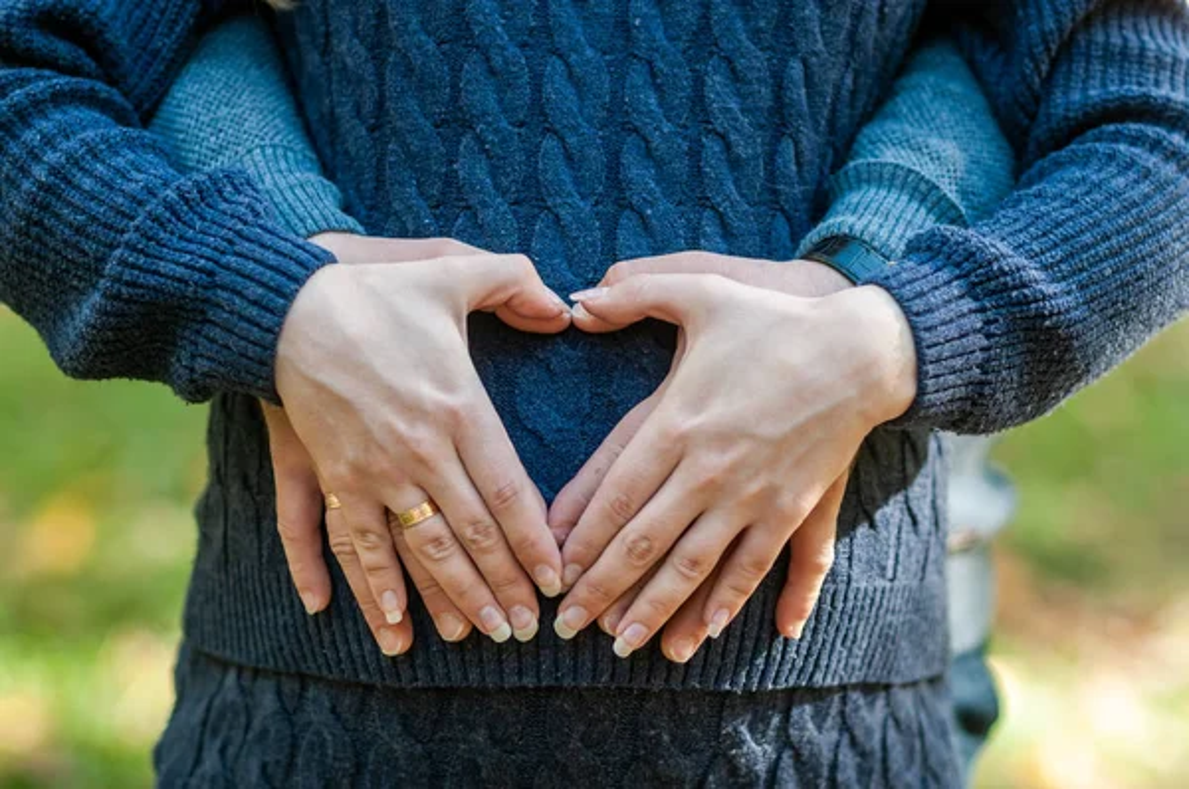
Let me know the depth of point x=767, y=6. A rough figure will do. -> 92 cm
Could you work out the distance between the wristwatch @ x=847, y=256 and the ribbed cuff @ x=215, y=282? A rough figure will do. -> 28 cm
How far back from the lens is the wristwatch? A rough figure will do. -> 90 cm
Depth estimate for the ribbed cuff @ x=215, y=282, please. A rough figure will do. -> 86 cm
Need depth of point x=413, y=647 from the camera. A rough figure will do. -> 89 cm
Distance of point x=318, y=615 from camera < 46 cm? Reply YES or NO. -> NO
For this image, determine the depth of point x=906, y=643. A rough figure will do. -> 96 cm
